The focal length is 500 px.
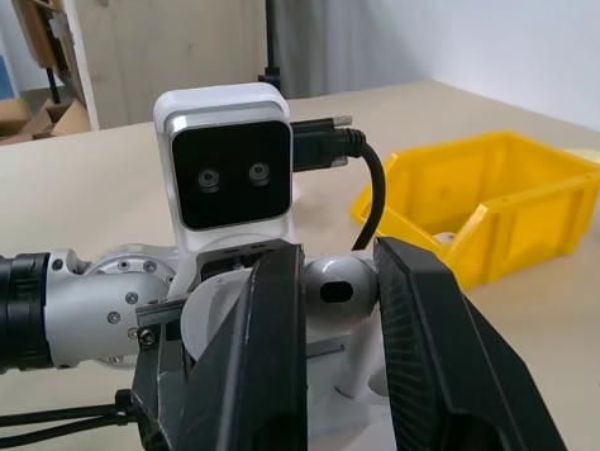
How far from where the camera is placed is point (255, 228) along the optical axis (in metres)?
0.18

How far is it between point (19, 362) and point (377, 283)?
180mm

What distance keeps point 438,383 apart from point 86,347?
7.40 inches

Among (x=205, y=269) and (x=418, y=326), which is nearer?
(x=418, y=326)

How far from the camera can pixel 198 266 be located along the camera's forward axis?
183mm

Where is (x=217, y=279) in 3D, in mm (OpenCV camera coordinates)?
(-22, 14, 132)

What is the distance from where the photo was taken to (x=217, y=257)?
0.590 feet

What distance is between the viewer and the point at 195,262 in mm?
183

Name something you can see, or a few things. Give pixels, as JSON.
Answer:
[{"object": "case", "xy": [346, 404]}]

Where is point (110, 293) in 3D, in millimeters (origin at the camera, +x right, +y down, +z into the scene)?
(-79, 28, 210)

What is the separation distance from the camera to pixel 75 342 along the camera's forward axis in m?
0.21

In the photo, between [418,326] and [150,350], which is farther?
[150,350]

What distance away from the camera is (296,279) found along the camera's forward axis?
0.260 feet

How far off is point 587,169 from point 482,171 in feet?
0.30

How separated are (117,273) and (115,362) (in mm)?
49

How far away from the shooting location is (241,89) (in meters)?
0.17

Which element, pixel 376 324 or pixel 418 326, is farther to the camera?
pixel 376 324

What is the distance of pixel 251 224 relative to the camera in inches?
7.11
